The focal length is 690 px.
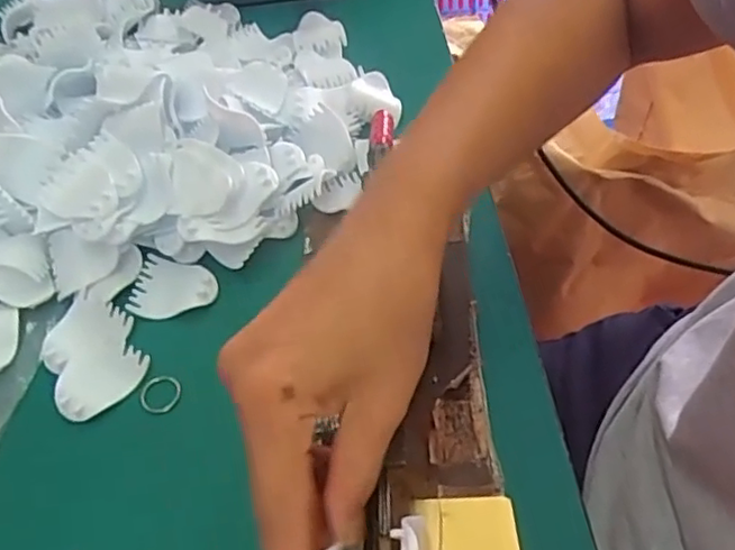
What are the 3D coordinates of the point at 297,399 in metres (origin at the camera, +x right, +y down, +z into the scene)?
(-0.024, 0.042, 0.240)

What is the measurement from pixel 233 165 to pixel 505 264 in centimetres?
16.9

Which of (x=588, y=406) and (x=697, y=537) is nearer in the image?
(x=697, y=537)

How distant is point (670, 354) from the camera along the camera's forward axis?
42.9 centimetres

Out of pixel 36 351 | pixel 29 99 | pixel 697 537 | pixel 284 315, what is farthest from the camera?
pixel 29 99

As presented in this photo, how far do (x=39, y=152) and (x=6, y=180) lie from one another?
25 millimetres

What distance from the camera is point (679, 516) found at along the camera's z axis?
37.3 cm

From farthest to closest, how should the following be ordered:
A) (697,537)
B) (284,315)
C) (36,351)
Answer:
(36,351)
(697,537)
(284,315)

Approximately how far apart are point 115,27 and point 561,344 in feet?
1.431

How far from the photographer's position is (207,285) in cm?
40.3

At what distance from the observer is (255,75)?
468 mm

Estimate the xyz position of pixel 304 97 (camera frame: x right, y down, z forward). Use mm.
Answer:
(-42, -119, 463)

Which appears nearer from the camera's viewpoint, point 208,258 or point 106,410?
point 106,410

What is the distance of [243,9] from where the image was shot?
1.838 ft

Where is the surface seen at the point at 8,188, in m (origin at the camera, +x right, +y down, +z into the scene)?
(-0.214, -0.052, 0.423)

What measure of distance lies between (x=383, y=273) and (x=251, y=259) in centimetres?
17.0

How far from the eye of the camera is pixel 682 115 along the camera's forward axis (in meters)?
0.831

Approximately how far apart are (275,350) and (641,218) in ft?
1.659

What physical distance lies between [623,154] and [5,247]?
0.476m

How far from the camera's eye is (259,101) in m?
0.459

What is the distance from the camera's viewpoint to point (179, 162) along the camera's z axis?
0.410 metres

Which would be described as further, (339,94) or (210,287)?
(339,94)

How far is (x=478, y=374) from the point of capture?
14.23 inches
